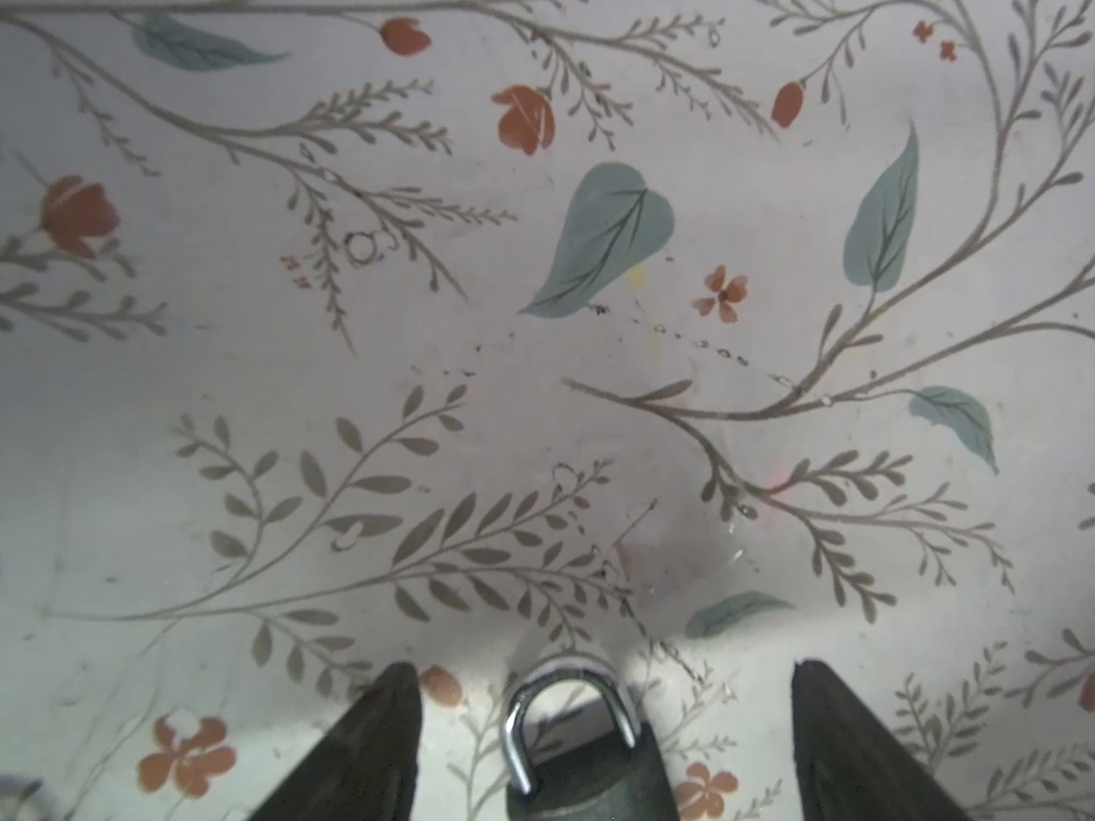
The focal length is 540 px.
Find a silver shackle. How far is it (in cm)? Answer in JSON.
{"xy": [557, 668], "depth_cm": 11.3}
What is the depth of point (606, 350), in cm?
10.9
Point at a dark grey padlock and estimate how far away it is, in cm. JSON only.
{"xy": [590, 814], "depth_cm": 10.6}
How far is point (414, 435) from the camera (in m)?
0.10
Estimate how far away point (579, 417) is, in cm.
10.9
